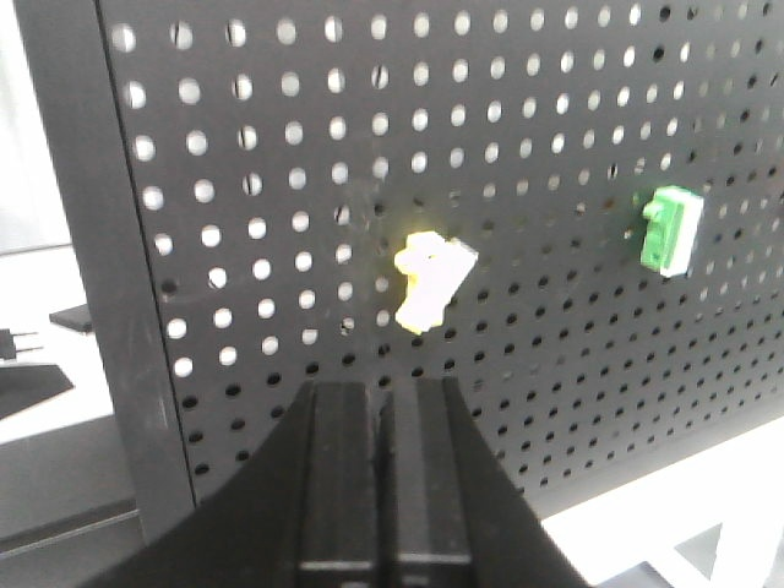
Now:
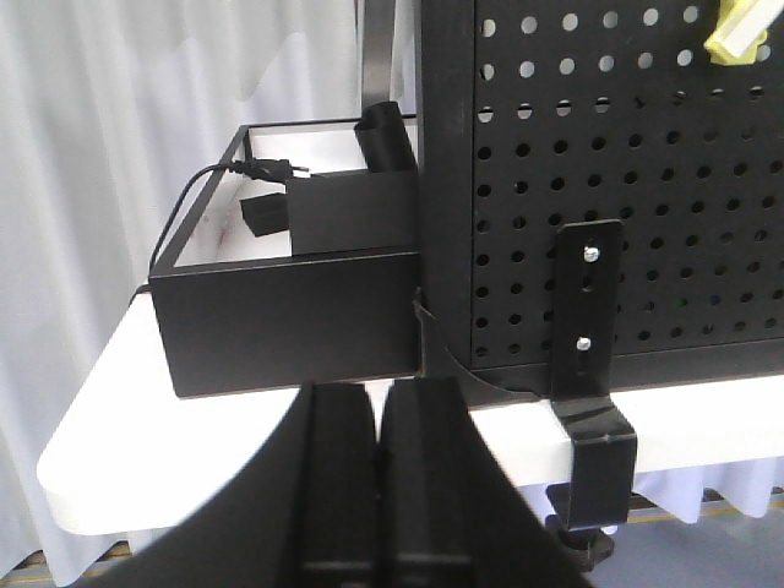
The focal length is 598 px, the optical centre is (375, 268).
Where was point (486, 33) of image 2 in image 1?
[176, 334]
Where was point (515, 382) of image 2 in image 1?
out of view
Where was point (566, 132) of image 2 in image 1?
[281, 399]
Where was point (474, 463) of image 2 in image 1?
on the gripper
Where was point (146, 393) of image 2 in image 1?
out of view
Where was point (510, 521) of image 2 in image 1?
on the gripper
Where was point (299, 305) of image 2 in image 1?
out of view
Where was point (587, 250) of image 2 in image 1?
hidden
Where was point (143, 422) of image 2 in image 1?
out of view
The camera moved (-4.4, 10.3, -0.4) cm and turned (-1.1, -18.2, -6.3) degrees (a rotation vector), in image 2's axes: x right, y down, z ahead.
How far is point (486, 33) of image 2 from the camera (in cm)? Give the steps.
Match in image 1: (176, 334)
Lens distortion: small
With the camera's turn undone = (176, 334) rotated by (1.1, 18.2, 6.3) degrees = (368, 308)
Parallax in y = 308 − 33 = 275 px
Pixels from centre = 308 − 268 = 40 px
Depth = (focal length × move down − pixels from centre × move ahead) ÷ parallax = (598 × 10.3 − 40 × (-0.4)) ÷ 275 = (6159.4 − (-16)) ÷ 275 = 6175.4 ÷ 275 = 22.5 cm
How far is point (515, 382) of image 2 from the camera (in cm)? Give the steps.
Match in image 1: out of view, so can't triangulate
Depth by eye ≈ 29.3 cm
